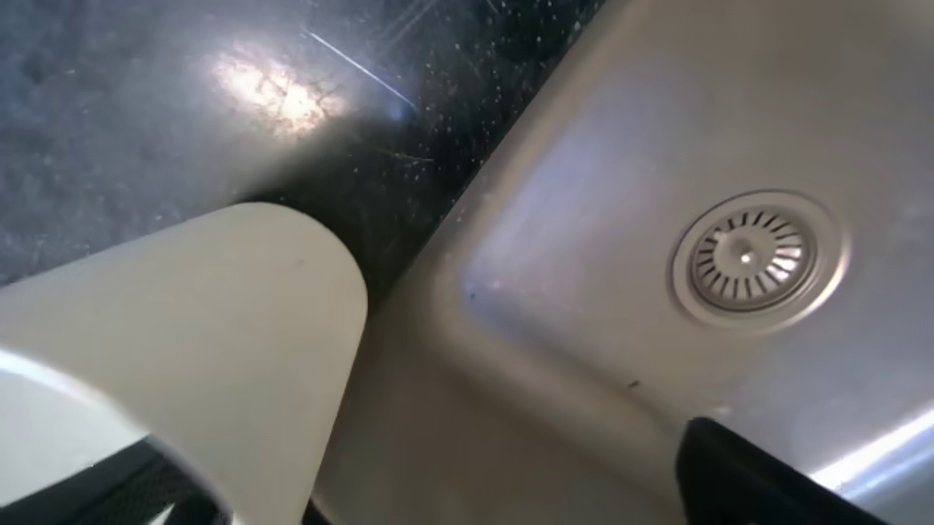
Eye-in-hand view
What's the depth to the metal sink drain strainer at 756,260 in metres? ~0.324 m.
